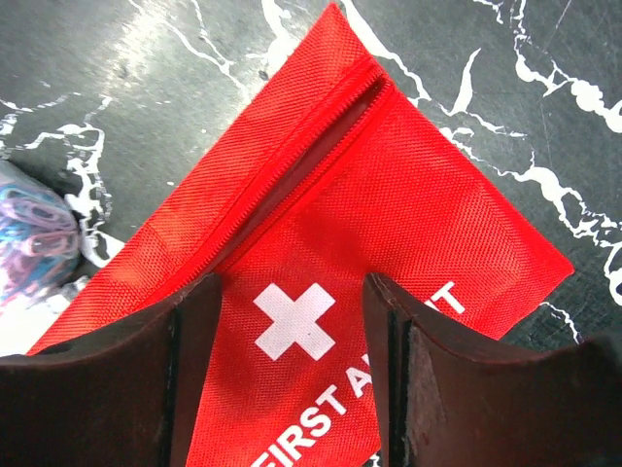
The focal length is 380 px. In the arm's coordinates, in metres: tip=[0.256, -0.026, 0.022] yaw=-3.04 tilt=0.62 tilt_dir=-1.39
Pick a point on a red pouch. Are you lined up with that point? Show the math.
Red pouch: at (331, 185)
Going straight down, the gripper lands at: (291, 277)
Gap right in the picture ≈ 0.015 m
Gap up in the picture ≈ 0.037 m
Picture right, in the arm's axes = (cos(yaw), sin(yaw)) = (cos(-3.04), sin(-3.04)) = (-0.995, -0.101)
Picture up, in the arm's axes = (-sin(yaw), cos(yaw)) = (0.101, -0.995)
Move = gap right × picture right + gap up × picture up = 0.015 × (-0.995, -0.101) + 0.037 × (0.101, -0.995) = (-0.011, -0.038) m
New position = tip + move = (0.256, -0.026) + (-0.011, -0.038) = (0.245, -0.064) m
Length of the move = √((-0.011)² + (-0.038)²) = 0.040 m
Lined up (within 0.02 m)? 0.040 ≥ 0.02, so no
